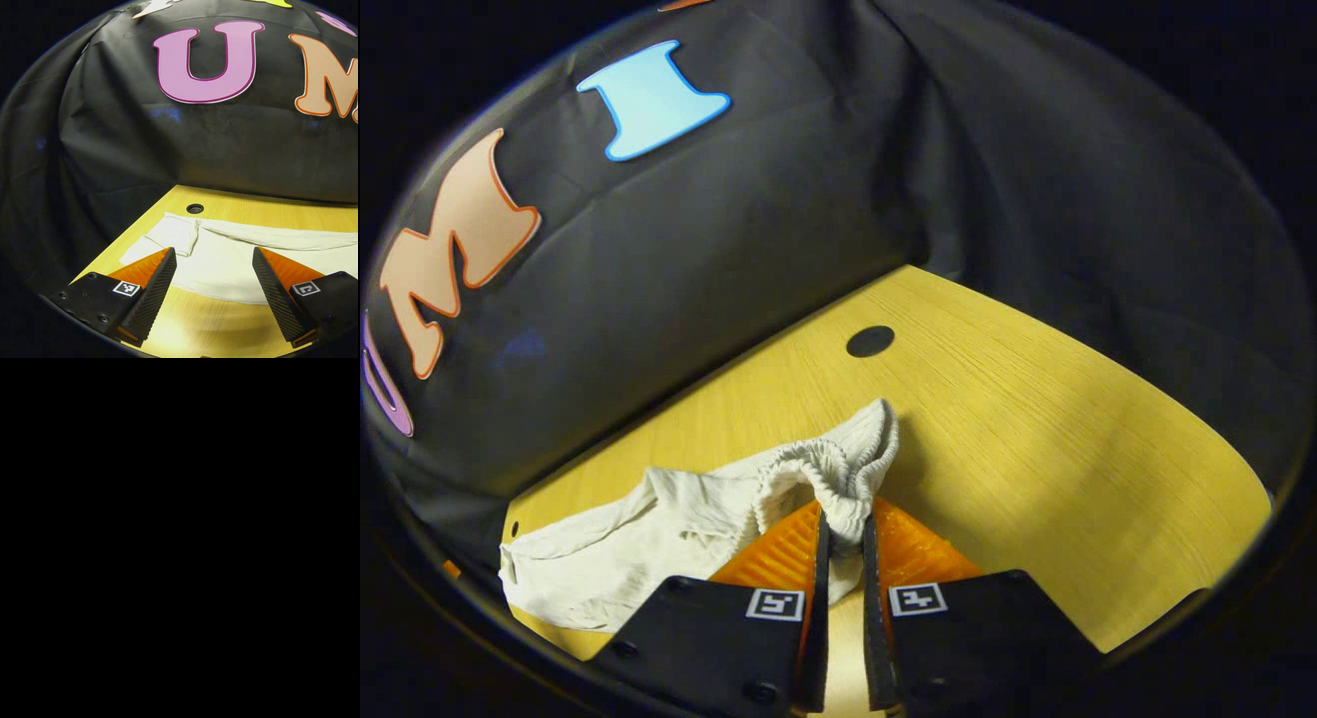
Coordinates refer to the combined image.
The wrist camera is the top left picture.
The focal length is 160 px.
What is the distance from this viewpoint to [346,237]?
0.207 meters

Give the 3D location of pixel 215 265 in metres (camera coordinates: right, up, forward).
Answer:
(0.064, -0.199, 0.273)

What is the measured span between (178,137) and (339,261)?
1.908 ft

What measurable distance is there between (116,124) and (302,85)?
57.2cm

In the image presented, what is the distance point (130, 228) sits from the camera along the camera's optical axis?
417 millimetres

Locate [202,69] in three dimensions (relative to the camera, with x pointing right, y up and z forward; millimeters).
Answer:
(37, 306, 304)

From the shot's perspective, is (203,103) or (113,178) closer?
(203,103)

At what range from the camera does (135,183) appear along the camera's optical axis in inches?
24.19

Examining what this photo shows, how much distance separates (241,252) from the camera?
0.951ft

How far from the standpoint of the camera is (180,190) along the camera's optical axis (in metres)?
0.599

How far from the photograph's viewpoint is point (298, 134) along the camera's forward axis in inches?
11.50

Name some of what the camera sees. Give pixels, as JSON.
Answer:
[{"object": "yellow wooden table", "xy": [216, 328]}]

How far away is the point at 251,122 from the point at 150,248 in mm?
422

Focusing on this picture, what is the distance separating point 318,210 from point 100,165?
0.791 metres

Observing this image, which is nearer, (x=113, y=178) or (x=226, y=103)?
(x=226, y=103)

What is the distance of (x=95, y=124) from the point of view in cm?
50.1

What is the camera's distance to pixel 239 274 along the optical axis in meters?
0.240

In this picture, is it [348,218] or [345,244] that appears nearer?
[345,244]
